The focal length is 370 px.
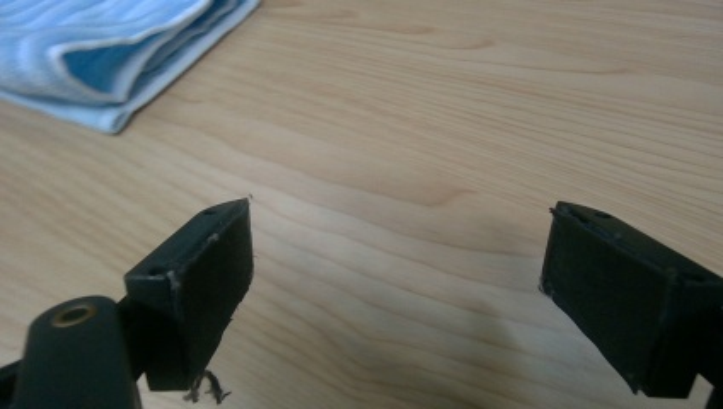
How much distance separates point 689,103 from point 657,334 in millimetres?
156

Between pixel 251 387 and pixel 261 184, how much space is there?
77mm

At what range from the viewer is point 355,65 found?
0.193m

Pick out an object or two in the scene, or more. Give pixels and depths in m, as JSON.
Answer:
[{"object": "cloth", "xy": [109, 51], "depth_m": 0.165}]

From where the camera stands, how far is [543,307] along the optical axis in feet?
0.398

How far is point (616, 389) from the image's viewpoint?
107 mm

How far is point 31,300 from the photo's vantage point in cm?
13.3

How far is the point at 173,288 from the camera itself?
63mm

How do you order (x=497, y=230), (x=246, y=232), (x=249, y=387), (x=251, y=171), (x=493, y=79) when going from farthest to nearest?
(x=493, y=79) > (x=251, y=171) > (x=497, y=230) > (x=249, y=387) > (x=246, y=232)

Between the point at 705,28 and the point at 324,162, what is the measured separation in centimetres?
21.1

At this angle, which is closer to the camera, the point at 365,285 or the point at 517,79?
the point at 365,285

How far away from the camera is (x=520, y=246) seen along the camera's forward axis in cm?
13.3

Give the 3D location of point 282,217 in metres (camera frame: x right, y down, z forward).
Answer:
(-0.031, 0.005, 0.146)

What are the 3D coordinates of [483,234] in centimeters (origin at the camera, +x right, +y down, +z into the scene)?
(4.5, 1.1, 13.7)

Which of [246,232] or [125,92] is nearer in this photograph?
[246,232]

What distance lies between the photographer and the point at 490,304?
12.3 cm

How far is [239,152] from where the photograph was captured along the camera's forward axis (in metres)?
0.165

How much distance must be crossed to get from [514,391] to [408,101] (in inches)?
4.98
